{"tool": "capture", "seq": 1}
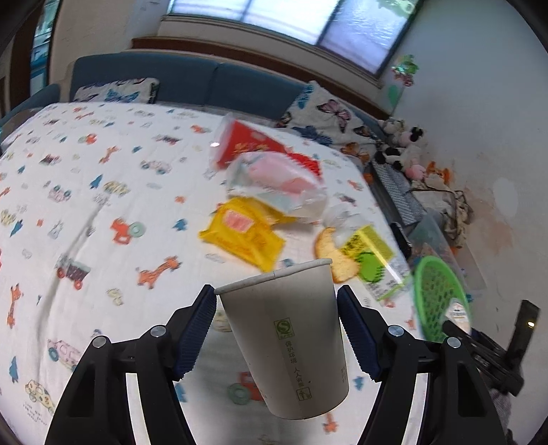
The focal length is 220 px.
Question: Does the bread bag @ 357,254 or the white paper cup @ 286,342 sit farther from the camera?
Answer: The bread bag.

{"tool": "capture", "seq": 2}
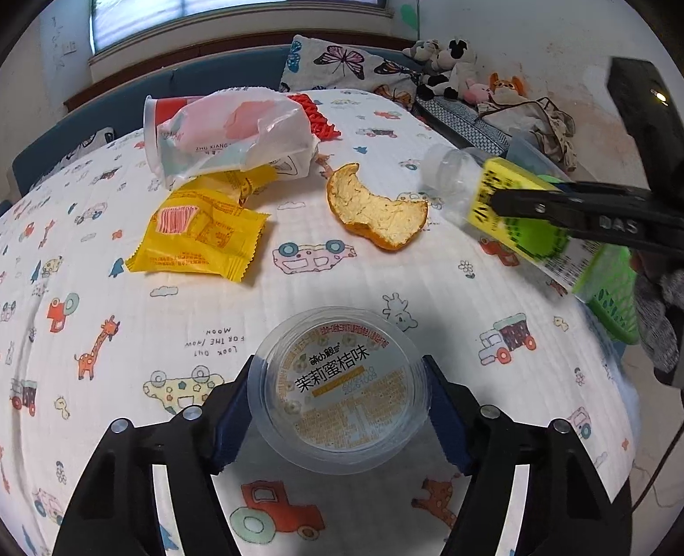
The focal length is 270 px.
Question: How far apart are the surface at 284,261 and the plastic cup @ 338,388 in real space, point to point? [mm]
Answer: 98 mm.

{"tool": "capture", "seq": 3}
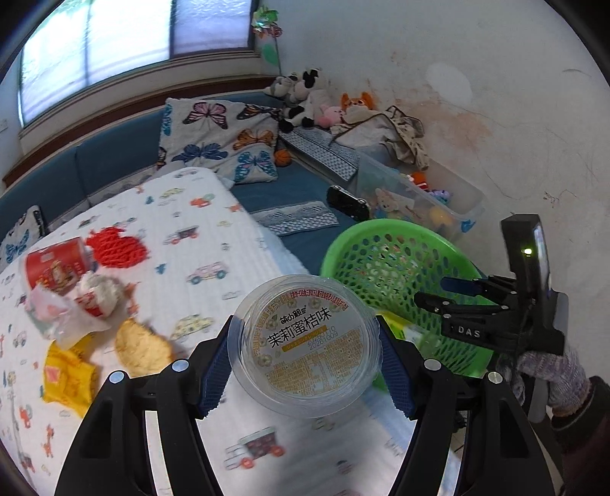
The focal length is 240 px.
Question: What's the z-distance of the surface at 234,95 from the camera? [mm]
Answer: 994 mm.

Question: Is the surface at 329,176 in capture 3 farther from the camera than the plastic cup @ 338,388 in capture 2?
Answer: Yep.

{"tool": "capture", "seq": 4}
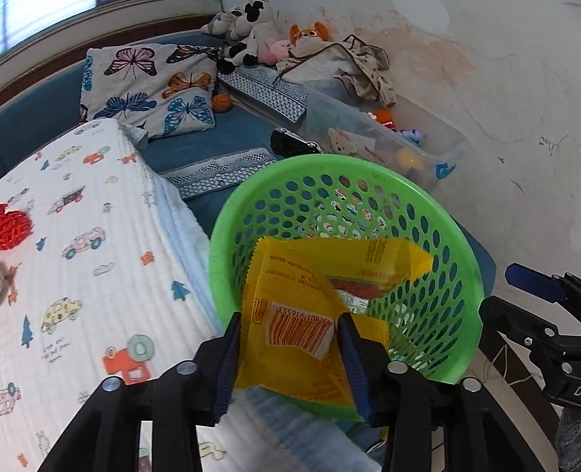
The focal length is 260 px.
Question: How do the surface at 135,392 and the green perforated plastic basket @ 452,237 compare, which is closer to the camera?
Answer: The surface at 135,392.

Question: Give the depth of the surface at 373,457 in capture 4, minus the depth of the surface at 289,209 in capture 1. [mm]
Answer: 84 mm.

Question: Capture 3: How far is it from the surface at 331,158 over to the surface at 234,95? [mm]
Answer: 668 mm.

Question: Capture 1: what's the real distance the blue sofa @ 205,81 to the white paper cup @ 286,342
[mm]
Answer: 1290 mm.

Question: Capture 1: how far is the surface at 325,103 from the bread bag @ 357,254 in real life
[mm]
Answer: 1048 mm.

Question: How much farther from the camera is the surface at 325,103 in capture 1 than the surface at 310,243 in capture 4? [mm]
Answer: 924 mm.

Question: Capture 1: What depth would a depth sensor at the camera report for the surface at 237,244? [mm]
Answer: 235 mm.

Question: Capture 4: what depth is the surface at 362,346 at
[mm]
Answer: 89 mm.

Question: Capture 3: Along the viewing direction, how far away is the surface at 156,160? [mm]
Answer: 892 mm.

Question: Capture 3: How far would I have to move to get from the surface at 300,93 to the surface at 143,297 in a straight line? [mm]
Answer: 1187 mm.

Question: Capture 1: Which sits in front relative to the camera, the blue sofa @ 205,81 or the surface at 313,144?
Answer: The surface at 313,144.

